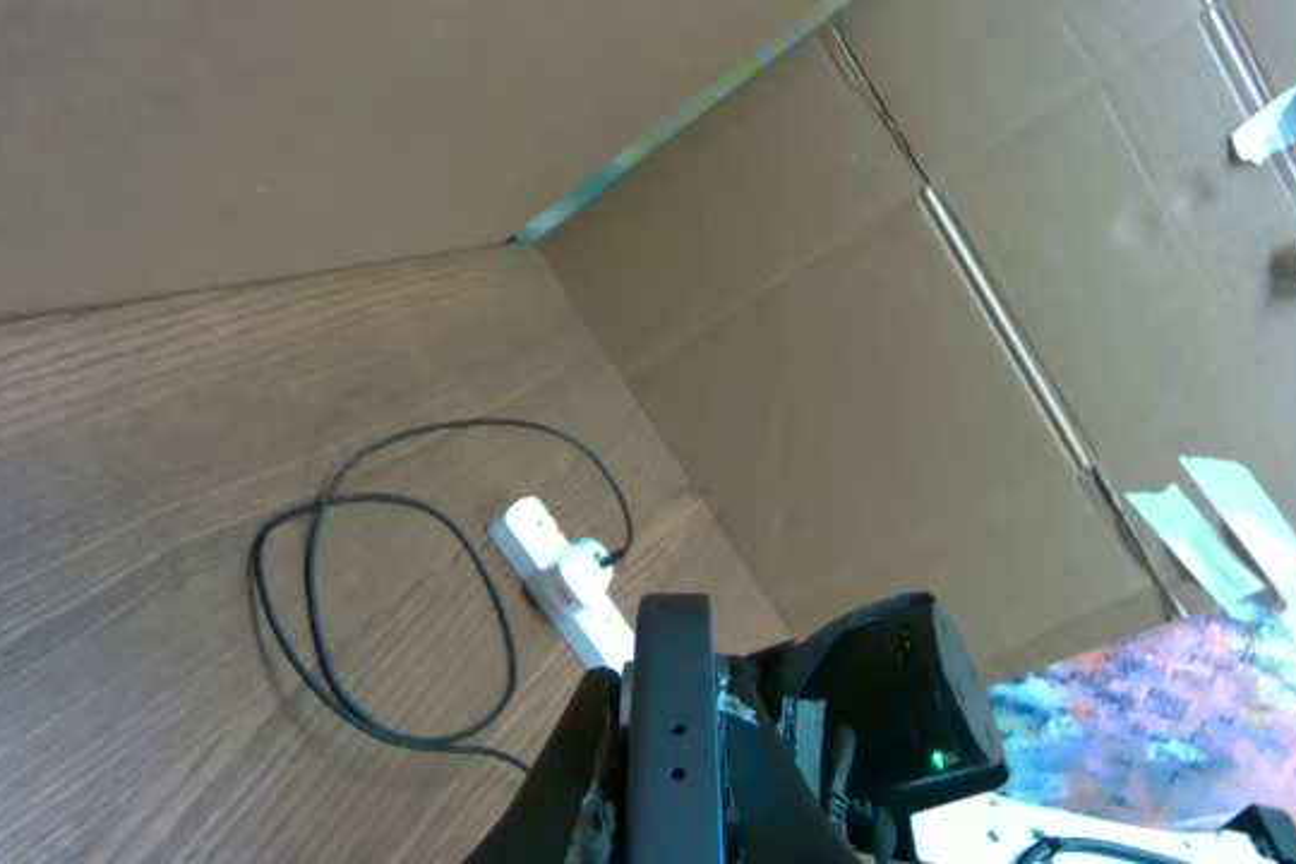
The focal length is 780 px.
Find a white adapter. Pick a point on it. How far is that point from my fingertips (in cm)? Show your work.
Where the fingertips would meet: at (673, 709), depth ≈ 9.5 cm
White adapter: at (565, 572), depth ≈ 65.8 cm
Forward = object depth - fingertip depth = 65.8 - 9.5 = 56.3 cm
Right of the fingertips ≈ -9.7 cm
Down from the fingertips ≈ 8.3 cm
Straight-line distance = √(forward² + right² + down²) = √(56.3² + (-9.7)² + 8.3²) = 57.7 cm
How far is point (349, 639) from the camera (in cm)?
51.3
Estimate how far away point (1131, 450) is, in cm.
89.6
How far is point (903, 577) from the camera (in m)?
1.02
